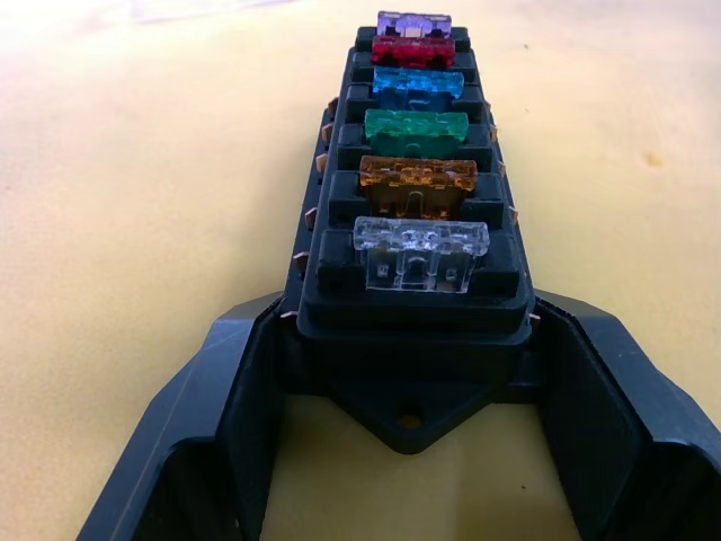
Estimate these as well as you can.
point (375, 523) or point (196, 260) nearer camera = point (375, 523)
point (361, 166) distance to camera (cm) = 9.4
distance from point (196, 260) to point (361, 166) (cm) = 5.2
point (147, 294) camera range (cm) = 10.9
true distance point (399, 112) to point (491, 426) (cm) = 7.5
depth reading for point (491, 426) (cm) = 8.8
